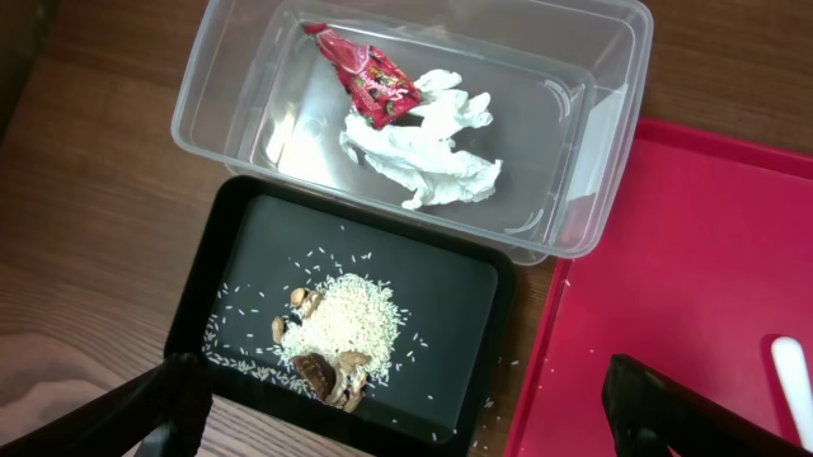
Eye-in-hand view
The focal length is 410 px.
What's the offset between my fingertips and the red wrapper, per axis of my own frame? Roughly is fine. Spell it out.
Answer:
left: nineteen millimetres; up: eighteen millimetres; forward: three hundred six millimetres
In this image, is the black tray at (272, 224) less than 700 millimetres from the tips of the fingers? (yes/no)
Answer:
yes
